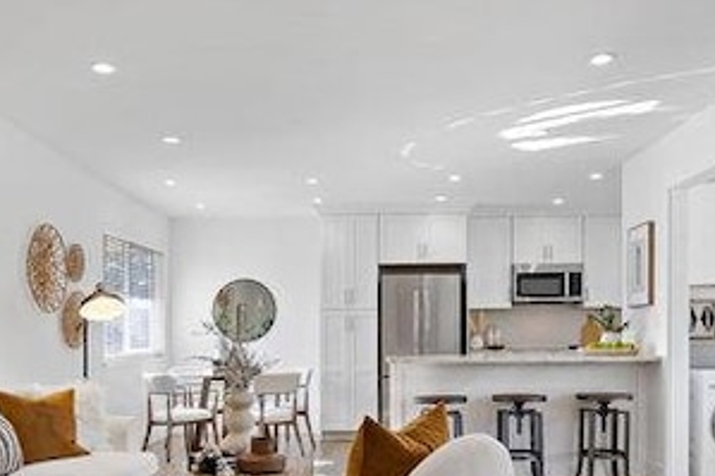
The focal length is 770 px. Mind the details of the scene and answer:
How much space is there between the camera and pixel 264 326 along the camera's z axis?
8.97m

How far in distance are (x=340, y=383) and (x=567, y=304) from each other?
2766mm

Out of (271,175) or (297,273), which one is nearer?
(271,175)

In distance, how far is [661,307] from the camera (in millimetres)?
5785

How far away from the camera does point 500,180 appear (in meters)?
7.17

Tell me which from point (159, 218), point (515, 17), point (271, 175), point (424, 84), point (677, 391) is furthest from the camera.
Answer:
point (159, 218)

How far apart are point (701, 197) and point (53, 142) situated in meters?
5.05

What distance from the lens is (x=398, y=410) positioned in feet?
19.5

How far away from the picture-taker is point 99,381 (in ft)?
21.5

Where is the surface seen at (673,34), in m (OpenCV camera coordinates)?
(1.50, -0.95, 3.87)

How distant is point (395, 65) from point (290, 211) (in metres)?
4.85

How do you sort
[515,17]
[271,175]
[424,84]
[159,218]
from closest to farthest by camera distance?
[515,17] < [424,84] < [271,175] < [159,218]

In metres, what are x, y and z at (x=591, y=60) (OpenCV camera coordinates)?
(1.22, -0.90, 4.19)

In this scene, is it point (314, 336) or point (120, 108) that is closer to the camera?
point (120, 108)

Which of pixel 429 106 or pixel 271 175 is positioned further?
pixel 271 175

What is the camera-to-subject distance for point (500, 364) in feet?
19.4

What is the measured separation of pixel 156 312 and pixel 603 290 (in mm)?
5082

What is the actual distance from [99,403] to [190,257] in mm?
4342

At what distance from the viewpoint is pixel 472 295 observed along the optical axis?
8.72 m

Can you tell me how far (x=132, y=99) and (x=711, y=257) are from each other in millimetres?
4599

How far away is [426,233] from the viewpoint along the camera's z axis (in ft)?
28.4

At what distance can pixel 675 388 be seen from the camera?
555 cm

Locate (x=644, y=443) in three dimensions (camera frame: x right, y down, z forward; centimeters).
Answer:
(226, 163, 597)
